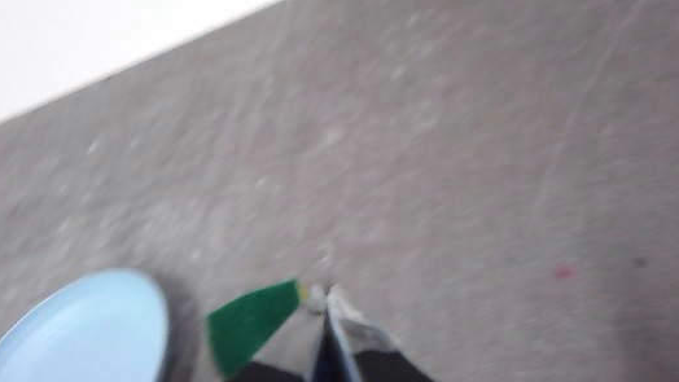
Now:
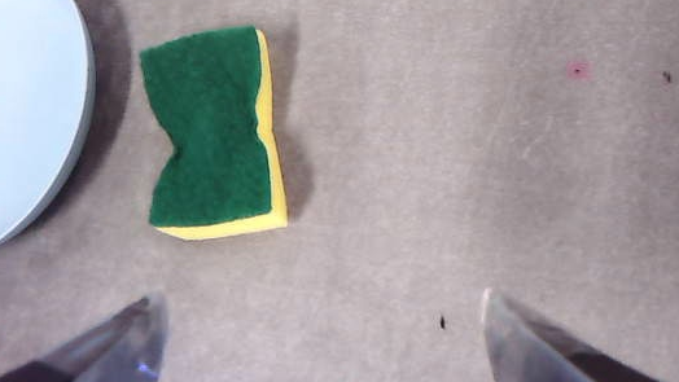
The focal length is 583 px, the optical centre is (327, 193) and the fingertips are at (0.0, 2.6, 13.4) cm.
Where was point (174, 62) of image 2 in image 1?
[232, 316]
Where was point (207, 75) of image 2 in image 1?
[258, 320]
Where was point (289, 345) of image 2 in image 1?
out of view
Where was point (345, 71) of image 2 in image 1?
[372, 310]
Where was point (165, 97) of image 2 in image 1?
[224, 343]
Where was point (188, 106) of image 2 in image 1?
[242, 345]
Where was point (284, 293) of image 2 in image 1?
out of view
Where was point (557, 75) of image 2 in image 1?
[546, 281]
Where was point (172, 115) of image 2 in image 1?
[230, 354]
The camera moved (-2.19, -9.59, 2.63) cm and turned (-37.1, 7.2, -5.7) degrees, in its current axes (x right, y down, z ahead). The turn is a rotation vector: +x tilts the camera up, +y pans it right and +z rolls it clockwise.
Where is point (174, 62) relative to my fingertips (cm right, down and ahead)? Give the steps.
In image 1: (232, 316)
Lens distortion: small
With the camera's turn undone = (232, 316) rotated by (37.1, -7.2, 5.7) degrees = (148, -100)
Shift in y = -100 - 62 = -162 px
Pixels from centre = -100 - 193 = -293 px
Depth = (focal length * move down - pixels from centre * move ahead) / shift = (583 * (-9.59) - (-293) * 2.63) / (-162) = (-5590.97 - (-770.59)) / (-162) = -4820.38 / (-162) = 29.8 cm
Right of the camera = (x - centre x) * depth / focal length = (174 - 327) * 29.8 / 583 = -7.8 cm
Down from the camera = (y - centre y) * depth / focal length = (62 - 193) * 29.8 / 583 = -6.7 cm
From the fingertips = (right, down, depth) - fingertips = (-7.8, -6.7, 29.8) - (0.0, 2.6, 13.4) = (-7.8, -9.3, 16.4) cm
If I closed now, would that point be between the fingertips? no
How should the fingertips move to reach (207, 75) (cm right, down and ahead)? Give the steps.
In image 1: (258, 320)
Lens distortion: small
With the camera's turn undone = (258, 320) rotated by (37.1, -7.2, 5.7) degrees = (178, -91)
Shift in y = -91 - 75 = -166 px
Pixels from centre = -91 - 193 = -284 px
Depth = (focal length * move down - pixels from centre * move ahead) / shift = (583 * (-9.59) - (-284) * 2.63) / (-166) = (-5590.97 - (-746.92)) / (-166) = -4844.05 / (-166) = 29.2 cm
Right of the camera = (x - centre x) * depth / focal length = (207 - 327) * 29.2 / 583 = -6.0 cm
Down from the camera = (y - centre y) * depth / focal length = (75 - 193) * 29.2 / 583 = -5.9 cm
From the fingertips = (right, down, depth) - fingertips = (-6.0, -5.9, 29.2) - (0.0, 2.6, 13.4) = (-6.0, -8.5, 15.8) cm
If I closed now, would that point be between the fingertips? no
